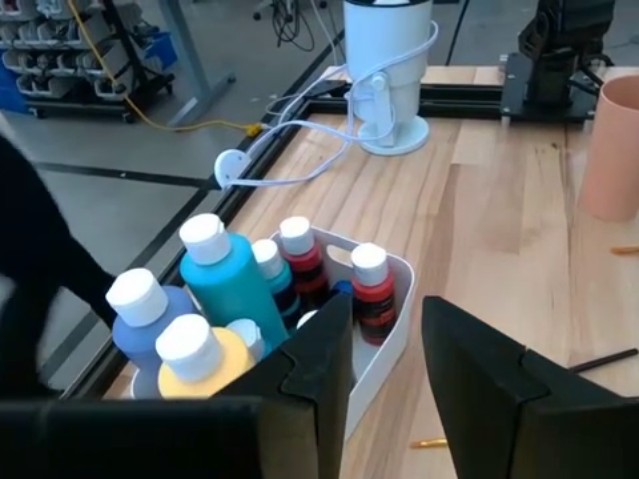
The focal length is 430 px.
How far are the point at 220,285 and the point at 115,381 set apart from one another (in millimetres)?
200

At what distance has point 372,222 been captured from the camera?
49.8cm

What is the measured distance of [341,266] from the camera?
0.386m

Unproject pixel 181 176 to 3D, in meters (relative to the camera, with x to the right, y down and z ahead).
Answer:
(-0.706, -0.325, 2.274)

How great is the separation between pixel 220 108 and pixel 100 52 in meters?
0.713

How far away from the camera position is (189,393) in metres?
0.223

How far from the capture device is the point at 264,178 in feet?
1.963

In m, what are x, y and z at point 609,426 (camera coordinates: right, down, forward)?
(0.027, 0.018, 0.038)

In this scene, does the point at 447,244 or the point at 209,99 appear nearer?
the point at 447,244

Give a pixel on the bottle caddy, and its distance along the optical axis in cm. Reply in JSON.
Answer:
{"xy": [385, 288], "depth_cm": 32.8}

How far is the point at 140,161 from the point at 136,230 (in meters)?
0.623

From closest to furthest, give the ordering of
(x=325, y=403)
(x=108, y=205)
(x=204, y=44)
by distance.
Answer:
(x=325, y=403) < (x=108, y=205) < (x=204, y=44)

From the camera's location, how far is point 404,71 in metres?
0.515

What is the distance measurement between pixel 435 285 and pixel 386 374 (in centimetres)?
11.1

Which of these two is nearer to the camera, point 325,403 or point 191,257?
point 325,403

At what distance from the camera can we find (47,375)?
4.947ft

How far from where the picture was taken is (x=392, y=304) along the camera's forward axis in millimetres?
344

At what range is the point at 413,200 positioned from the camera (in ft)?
1.681
